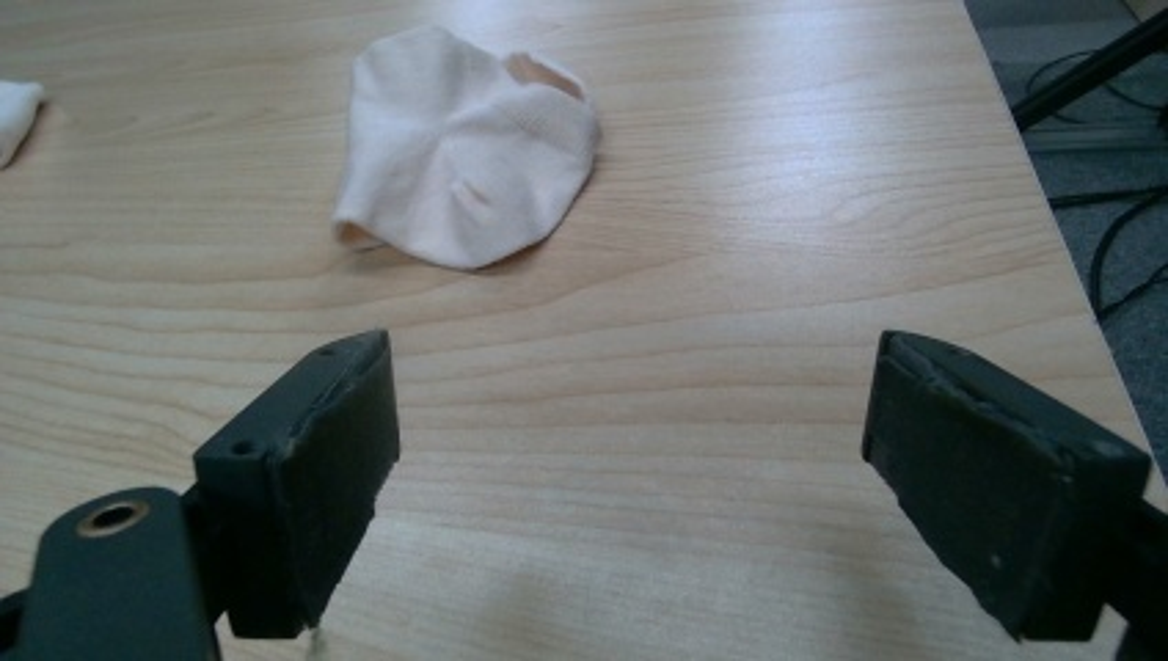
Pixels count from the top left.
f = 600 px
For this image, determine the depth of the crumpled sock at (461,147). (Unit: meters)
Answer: Roughly 0.196 m.
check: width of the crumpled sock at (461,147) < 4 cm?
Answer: No
